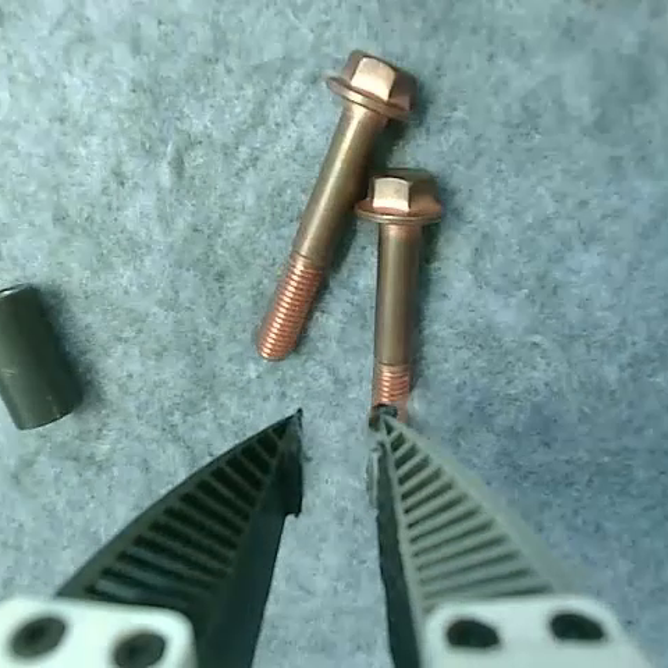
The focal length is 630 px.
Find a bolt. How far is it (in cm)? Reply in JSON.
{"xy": [375, 89], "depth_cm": 12.7}
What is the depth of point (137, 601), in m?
0.082
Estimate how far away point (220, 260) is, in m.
0.157
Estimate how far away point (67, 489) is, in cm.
18.6
